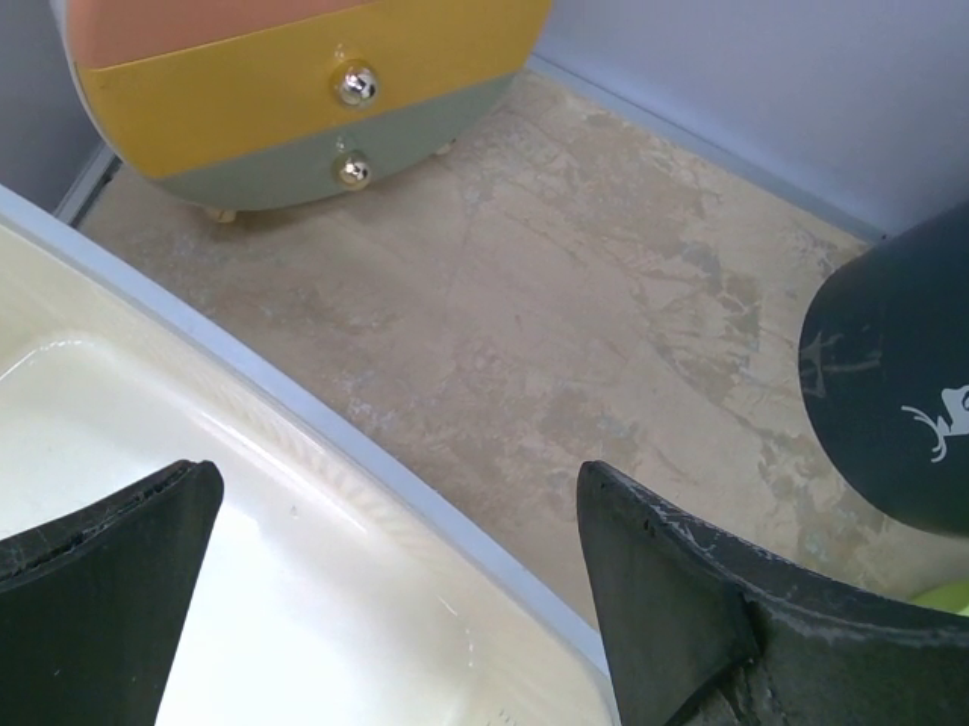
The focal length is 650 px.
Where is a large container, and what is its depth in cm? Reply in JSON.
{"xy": [933, 318], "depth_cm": 36.5}
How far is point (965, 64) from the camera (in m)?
0.386
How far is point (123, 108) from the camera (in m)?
0.274
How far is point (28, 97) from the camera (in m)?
0.392
